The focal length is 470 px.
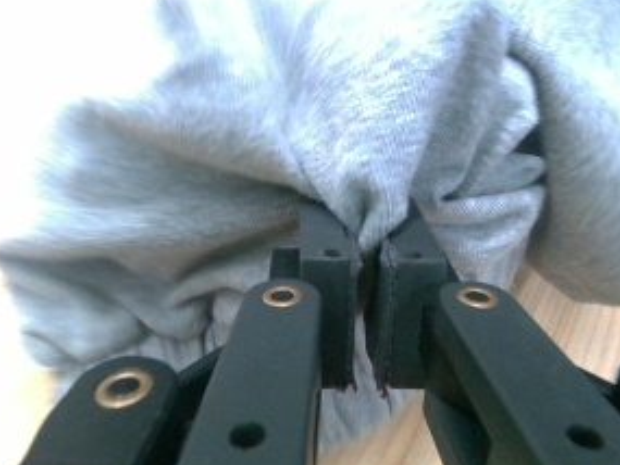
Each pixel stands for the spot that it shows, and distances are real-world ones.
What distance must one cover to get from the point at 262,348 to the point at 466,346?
28 millimetres

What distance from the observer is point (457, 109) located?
10.6 cm

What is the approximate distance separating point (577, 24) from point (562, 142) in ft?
0.09

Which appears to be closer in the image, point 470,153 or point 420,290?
point 420,290

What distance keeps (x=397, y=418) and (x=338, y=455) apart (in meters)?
0.02

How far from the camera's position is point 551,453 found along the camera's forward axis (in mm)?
46

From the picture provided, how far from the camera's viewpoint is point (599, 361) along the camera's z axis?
0.543 ft

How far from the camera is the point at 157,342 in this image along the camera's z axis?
0.15 meters

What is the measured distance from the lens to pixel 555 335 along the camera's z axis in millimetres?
171

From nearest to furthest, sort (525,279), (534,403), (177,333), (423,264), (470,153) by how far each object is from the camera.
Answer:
(534,403), (423,264), (470,153), (177,333), (525,279)

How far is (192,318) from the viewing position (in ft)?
0.50

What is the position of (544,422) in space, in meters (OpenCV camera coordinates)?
(0.025, 0.021, 0.050)

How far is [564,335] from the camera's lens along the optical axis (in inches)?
6.72

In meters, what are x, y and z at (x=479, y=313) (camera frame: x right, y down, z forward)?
(0.025, 0.012, 0.070)

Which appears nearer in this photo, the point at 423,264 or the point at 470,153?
the point at 423,264

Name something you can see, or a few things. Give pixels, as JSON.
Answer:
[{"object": "grey garment", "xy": [351, 111]}]

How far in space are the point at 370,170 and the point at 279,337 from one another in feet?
0.15

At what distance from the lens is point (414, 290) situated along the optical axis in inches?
3.32
